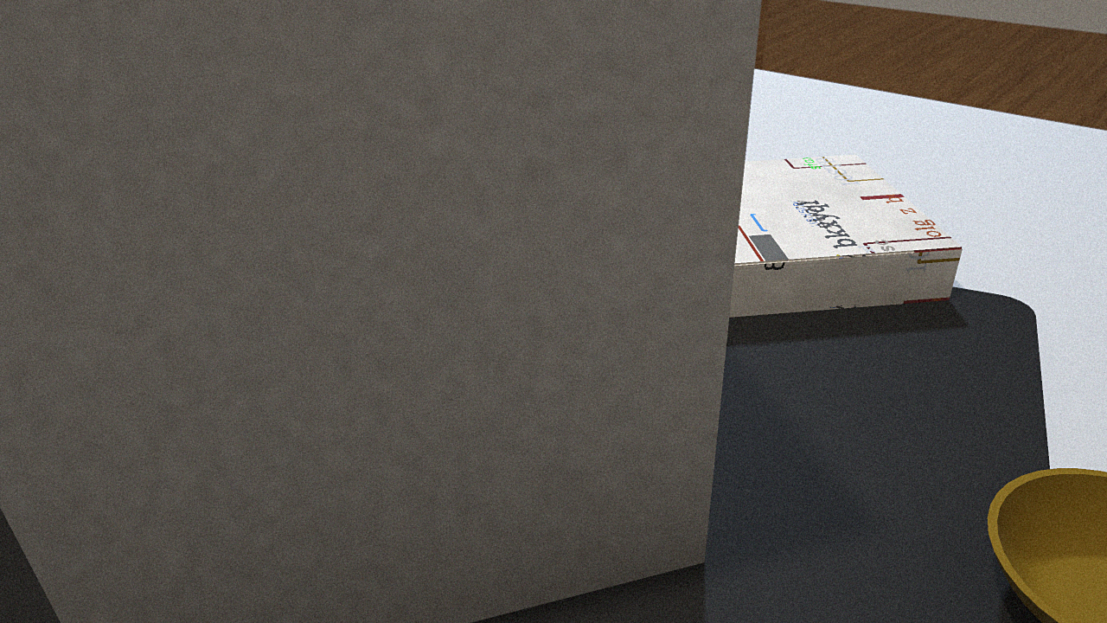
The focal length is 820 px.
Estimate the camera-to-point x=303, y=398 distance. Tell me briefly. Point x=303, y=398 appears at a camera distance of 0.216 meters.
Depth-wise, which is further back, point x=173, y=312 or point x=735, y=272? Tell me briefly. Measured from the camera, the farther of point x=173, y=312 and point x=735, y=272 is point x=735, y=272.
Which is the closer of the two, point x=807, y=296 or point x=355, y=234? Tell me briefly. Of point x=807, y=296 and point x=355, y=234, the one in front from the camera's view is point x=355, y=234.
